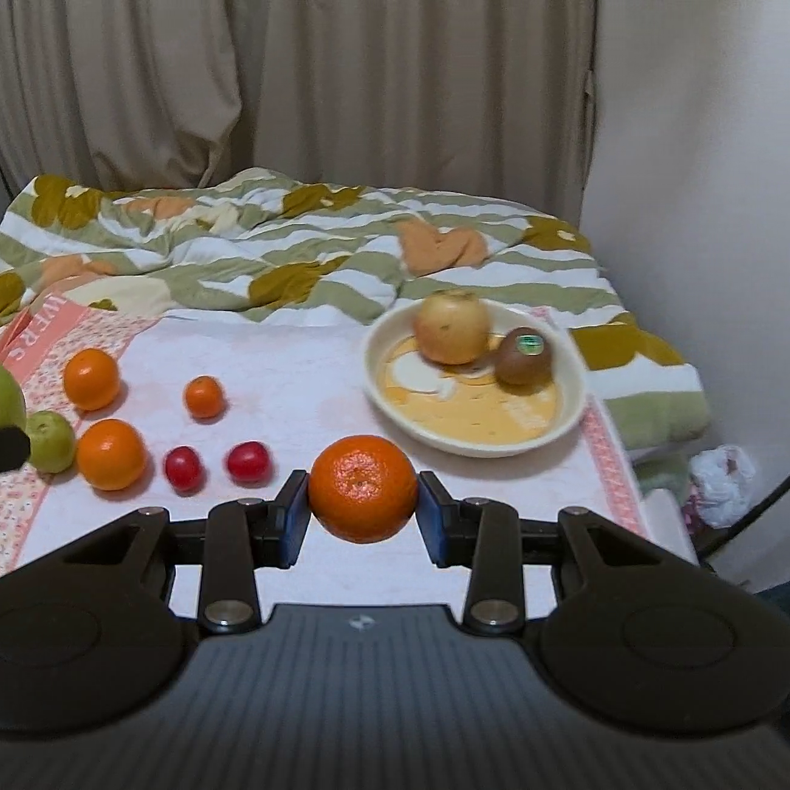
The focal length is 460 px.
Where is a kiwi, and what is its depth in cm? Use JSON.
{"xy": [524, 355], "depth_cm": 37.1}
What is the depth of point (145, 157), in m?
1.249
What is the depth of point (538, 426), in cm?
35.6
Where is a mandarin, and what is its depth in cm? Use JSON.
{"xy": [361, 492], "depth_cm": 12.6}
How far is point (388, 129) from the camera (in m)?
1.311
